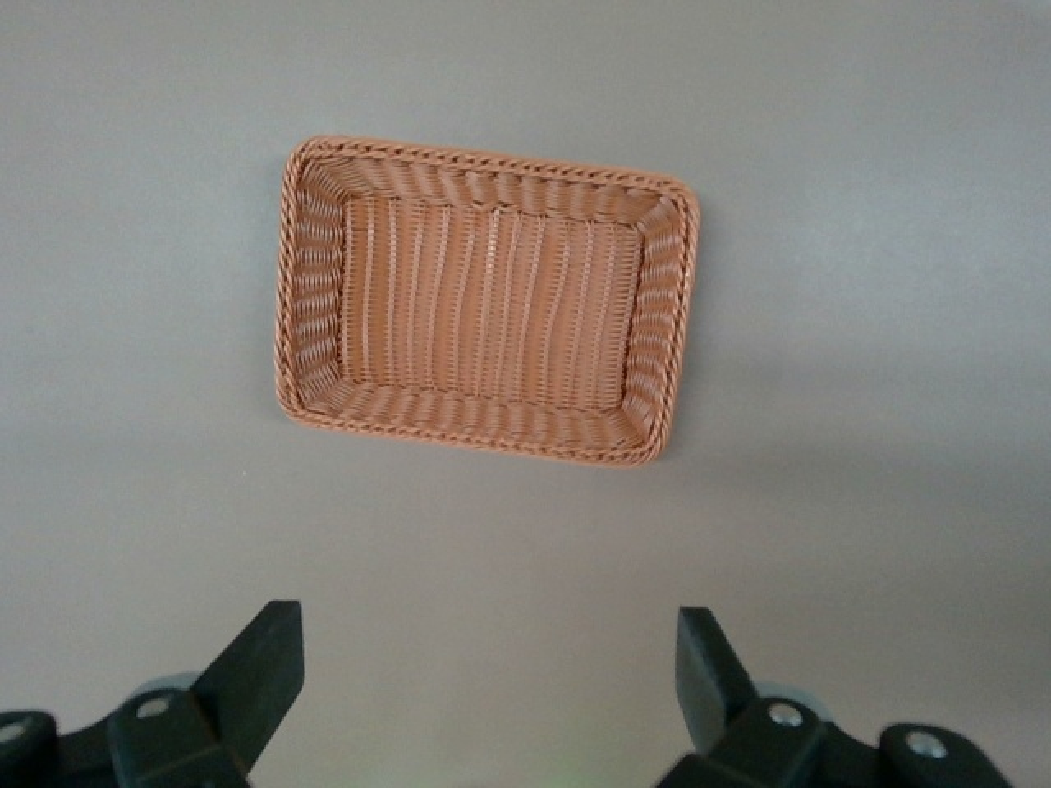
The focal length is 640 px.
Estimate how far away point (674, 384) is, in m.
0.537
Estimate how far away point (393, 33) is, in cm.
55.9
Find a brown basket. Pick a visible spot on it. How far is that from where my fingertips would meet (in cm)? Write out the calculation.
Where the fingertips would meet: pixel (490, 641), depth ≈ 16.4 cm
Brown basket: pixel (477, 299), depth ≈ 58.9 cm
Ahead = object depth − fingertip depth = 58.9 − 16.4 = 42.5 cm
Right of the fingertips ≈ -3.9 cm
Down from the fingertips ≈ -15.6 cm
Straight-line distance = √(ahead² + right² + down²) = √(42.5² + (-3.9)² + (-15.6)²) = 45.4 cm
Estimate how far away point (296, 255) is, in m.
0.539
